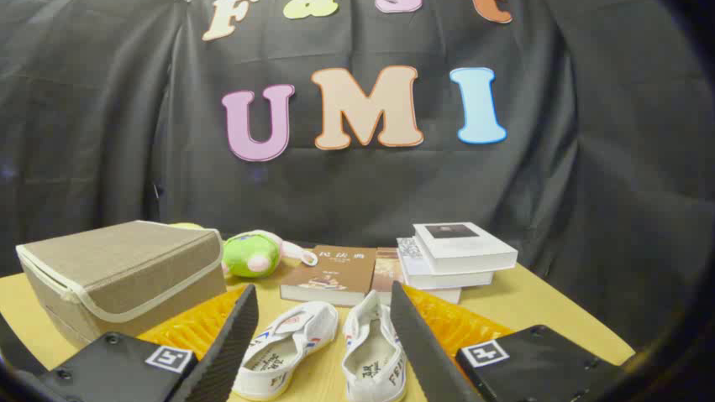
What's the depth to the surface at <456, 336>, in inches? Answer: About 3.4 in.
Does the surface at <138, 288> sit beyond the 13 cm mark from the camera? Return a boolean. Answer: True
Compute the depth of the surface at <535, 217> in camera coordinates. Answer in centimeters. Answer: Roughly 79.3 cm from the viewpoint.
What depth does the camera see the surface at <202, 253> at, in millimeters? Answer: It's roughly 337 mm from the lens.
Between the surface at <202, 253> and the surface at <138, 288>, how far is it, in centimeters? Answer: Estimated: 13.4 cm.
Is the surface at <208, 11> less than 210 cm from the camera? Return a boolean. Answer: True
